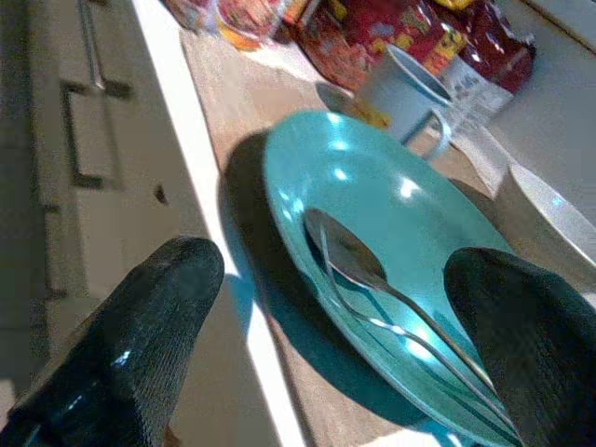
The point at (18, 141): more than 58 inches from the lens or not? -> no
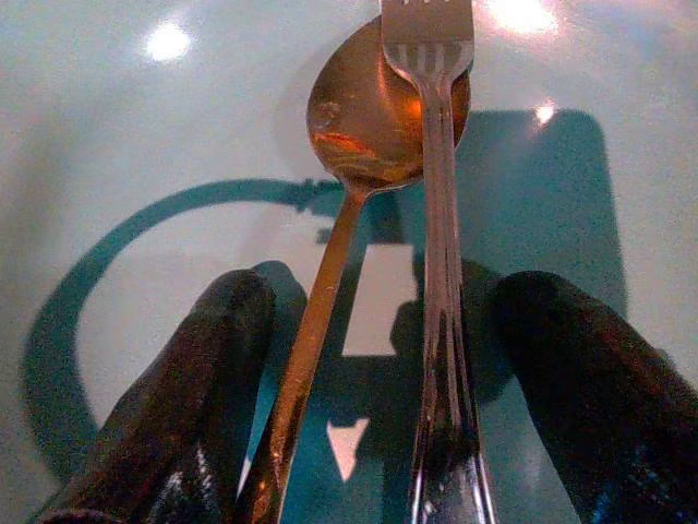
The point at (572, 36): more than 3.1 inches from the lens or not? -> yes
